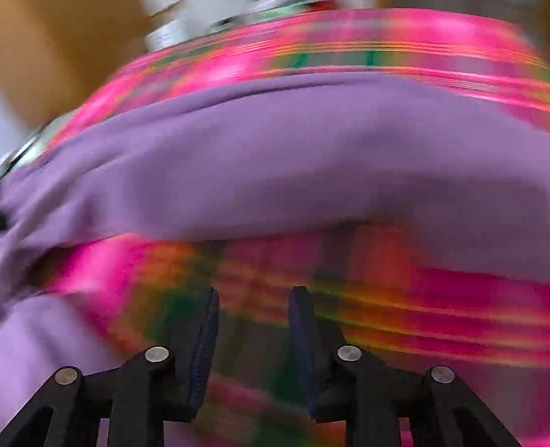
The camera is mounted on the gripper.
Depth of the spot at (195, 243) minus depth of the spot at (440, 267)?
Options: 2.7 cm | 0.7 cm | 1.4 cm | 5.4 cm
5.4 cm
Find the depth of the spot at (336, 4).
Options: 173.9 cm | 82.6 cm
82.6 cm
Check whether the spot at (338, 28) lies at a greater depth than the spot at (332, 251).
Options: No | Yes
Yes
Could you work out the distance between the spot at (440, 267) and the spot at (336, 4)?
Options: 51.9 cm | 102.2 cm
102.2 cm
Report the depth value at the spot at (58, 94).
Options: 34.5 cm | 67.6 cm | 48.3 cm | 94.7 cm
94.7 cm
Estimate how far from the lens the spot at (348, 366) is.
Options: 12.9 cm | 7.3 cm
7.3 cm
